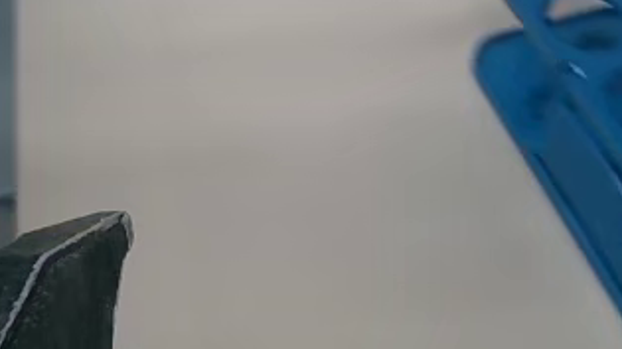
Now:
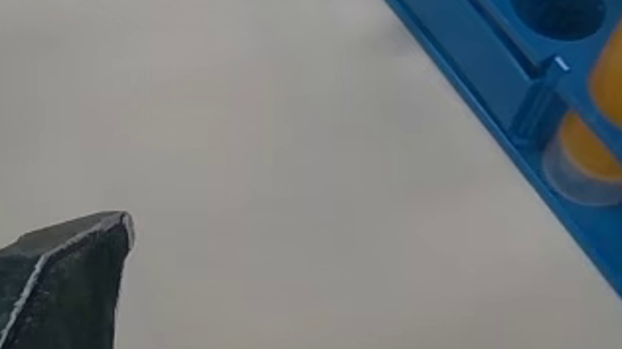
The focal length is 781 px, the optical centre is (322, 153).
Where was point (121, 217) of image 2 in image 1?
on the gripper
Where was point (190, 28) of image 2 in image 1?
[323, 163]
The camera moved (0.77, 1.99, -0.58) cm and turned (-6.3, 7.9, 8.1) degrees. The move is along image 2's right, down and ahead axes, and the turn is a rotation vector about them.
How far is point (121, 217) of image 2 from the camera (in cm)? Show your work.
Same point in image 1: it moves with the camera, so can't triangulate
Estimated depth ≈ 9.8 cm
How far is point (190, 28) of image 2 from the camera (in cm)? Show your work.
Same point in image 1: (323, 163)
Lens distortion: small
With the camera's turn undone = (323, 163) rotated by (6.3, -7.9, -8.1) degrees = (210, 84)
Shift in y = 84 − 28 = 56 px
Pixels from centre = 84 − 153 = -69 px
Depth = (focal length × move down − pixels from centre × move ahead) ÷ shift = (781 × 1.99 − (-69) × (-0.58)) ÷ 56 = (1554.19 − 40.02) ÷ 56 = 1514.17 ÷ 56 = 27.0 cm
